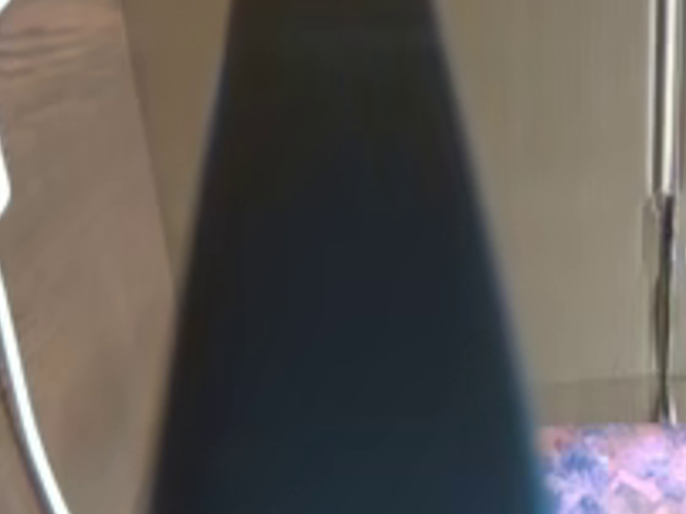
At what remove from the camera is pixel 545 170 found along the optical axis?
92.5 cm

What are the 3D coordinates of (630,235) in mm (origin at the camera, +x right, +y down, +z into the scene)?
(242, -17, 935)

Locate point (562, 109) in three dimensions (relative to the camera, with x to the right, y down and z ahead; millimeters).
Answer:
(177, -116, 907)

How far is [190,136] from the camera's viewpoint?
3.162 ft

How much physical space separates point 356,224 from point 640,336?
0.940m

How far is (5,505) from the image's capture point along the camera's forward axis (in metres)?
0.623

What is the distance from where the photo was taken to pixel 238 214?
0.217 ft

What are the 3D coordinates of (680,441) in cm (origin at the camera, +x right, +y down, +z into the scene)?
(31.1, 17.0, 99.9)

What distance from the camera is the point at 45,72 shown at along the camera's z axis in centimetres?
74.7

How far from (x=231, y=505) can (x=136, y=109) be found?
3.017 ft

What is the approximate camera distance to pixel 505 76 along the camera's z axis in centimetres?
90.4

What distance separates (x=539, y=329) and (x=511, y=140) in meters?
0.172

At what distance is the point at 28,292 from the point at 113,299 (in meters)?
0.155

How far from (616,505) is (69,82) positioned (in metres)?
0.625

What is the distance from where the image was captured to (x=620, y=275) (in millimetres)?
949

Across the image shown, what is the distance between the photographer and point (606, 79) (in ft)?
2.940

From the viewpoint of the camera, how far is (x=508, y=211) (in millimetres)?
941
